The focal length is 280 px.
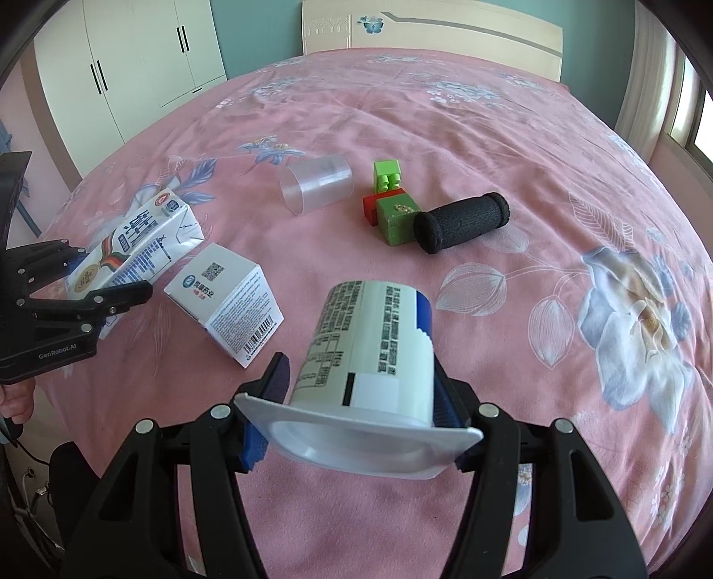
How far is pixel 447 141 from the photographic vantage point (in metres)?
0.322

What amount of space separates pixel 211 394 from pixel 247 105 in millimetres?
674

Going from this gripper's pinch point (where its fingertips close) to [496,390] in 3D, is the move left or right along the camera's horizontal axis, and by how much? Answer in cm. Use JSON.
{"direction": "right", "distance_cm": 8.1}

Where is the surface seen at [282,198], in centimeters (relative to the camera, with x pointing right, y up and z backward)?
(-7.2, 9.4, -25.9)

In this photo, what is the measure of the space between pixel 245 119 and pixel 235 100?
0.327m

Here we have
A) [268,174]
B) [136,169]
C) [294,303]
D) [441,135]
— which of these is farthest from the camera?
[136,169]

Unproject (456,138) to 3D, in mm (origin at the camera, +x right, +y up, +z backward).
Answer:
(146, 217, -322)

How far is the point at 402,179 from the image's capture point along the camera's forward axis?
26.6 centimetres

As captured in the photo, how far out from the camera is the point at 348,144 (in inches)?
12.41

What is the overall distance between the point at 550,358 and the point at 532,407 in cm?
3.7

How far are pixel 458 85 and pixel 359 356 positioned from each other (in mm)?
855

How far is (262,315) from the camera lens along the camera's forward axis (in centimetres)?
15.1

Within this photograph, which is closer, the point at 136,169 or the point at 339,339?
the point at 339,339

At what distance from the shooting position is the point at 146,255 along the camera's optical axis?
0.147 m

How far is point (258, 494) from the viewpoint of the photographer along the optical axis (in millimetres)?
110

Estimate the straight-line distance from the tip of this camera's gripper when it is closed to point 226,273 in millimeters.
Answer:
81

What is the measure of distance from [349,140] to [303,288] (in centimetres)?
23.8

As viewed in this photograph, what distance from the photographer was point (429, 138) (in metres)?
0.332

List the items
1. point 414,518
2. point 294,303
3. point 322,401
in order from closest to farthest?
point 322,401, point 414,518, point 294,303

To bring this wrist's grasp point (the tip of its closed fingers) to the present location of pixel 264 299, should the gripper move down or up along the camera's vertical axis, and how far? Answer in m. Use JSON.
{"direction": "up", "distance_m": 0.032}

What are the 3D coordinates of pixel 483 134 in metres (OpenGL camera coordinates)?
(0.198, 0.242, -0.333)

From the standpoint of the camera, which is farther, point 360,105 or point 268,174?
point 360,105

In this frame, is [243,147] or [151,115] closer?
[243,147]

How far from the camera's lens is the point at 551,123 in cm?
42.6

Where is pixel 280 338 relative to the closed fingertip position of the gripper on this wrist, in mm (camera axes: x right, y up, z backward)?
(-48, 7, -39)

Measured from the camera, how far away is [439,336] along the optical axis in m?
0.163

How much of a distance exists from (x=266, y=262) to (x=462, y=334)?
154 mm
